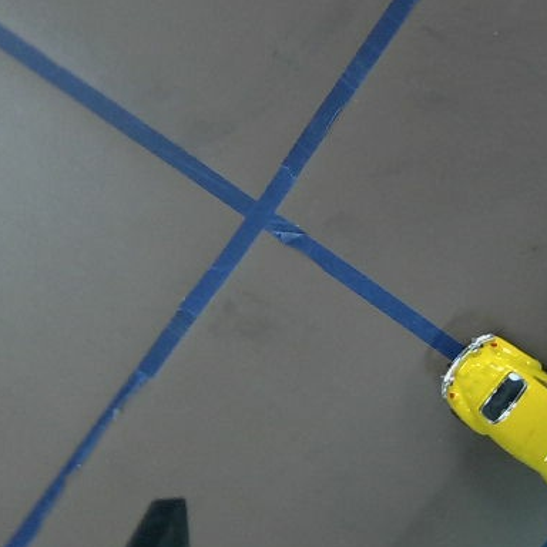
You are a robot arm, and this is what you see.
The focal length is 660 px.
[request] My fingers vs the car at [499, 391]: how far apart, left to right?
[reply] 2.6 inches right
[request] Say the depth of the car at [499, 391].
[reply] 12.6 inches
